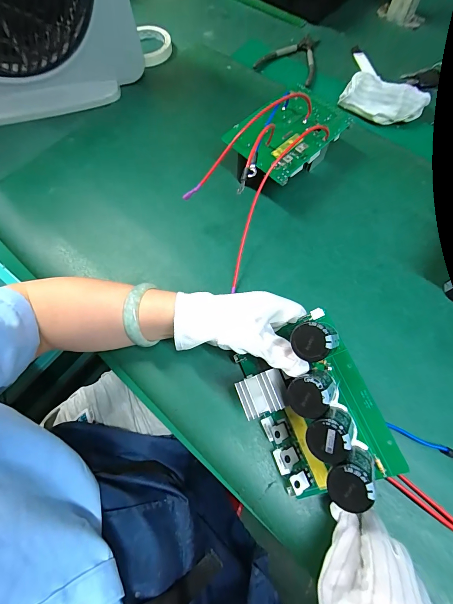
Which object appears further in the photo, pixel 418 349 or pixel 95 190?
pixel 95 190

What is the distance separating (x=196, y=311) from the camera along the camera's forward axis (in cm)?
28.8

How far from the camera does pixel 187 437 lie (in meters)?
0.316

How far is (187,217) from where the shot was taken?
16.68 inches

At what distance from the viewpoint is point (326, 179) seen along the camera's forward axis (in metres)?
0.437

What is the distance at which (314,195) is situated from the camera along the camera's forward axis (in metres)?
0.426

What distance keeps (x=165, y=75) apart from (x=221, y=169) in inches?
9.74

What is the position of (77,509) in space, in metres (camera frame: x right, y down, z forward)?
(-0.131, 0.183, 0.257)

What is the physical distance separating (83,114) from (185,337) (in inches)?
18.18

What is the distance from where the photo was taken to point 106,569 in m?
0.248

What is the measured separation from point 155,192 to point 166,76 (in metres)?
0.257

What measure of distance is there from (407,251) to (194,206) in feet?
0.990

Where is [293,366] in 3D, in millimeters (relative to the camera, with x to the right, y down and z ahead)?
(63, 60, 275)

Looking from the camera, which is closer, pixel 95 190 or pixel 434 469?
pixel 434 469

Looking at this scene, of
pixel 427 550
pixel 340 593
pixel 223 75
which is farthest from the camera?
pixel 223 75

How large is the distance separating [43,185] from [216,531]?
24.80 inches

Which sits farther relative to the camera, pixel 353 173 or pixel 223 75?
pixel 223 75

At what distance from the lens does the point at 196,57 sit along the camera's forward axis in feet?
1.808

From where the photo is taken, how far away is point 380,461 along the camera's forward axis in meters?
0.261

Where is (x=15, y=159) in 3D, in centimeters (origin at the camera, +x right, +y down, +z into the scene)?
(-33.8, -22.9, 46.9)

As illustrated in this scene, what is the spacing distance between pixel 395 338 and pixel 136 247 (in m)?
0.354

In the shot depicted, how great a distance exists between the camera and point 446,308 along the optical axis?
366 millimetres

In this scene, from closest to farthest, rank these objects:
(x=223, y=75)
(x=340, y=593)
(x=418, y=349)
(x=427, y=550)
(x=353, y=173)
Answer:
(x=340, y=593), (x=427, y=550), (x=418, y=349), (x=353, y=173), (x=223, y=75)
